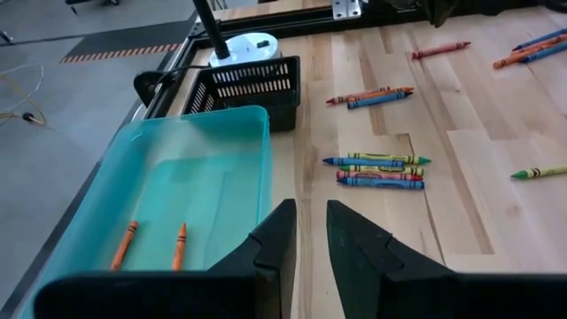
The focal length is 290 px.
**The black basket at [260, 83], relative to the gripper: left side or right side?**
Left, no doubt.

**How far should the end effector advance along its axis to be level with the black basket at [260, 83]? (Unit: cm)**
Approximately 36.0 cm.

